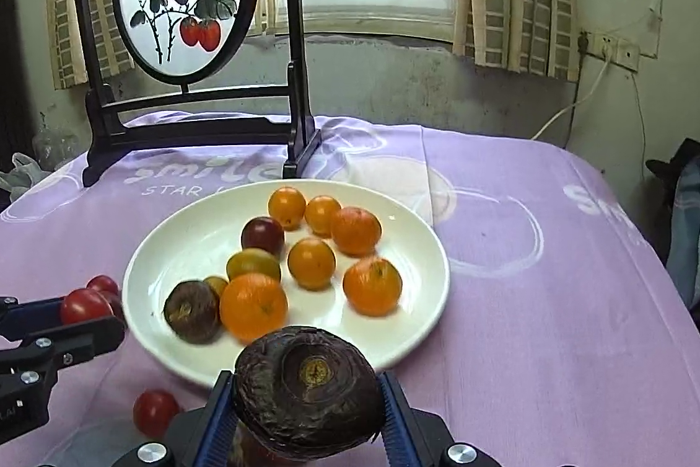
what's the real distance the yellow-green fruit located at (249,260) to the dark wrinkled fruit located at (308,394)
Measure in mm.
approx. 183 mm

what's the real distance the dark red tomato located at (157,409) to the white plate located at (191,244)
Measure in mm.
approx. 185 mm

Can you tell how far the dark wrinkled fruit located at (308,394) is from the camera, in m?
approx. 0.108 m

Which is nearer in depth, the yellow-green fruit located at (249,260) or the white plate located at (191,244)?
the yellow-green fruit

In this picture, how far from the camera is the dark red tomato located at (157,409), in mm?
approx. 204 mm

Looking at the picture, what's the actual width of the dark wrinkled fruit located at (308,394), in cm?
approx. 4.2 cm

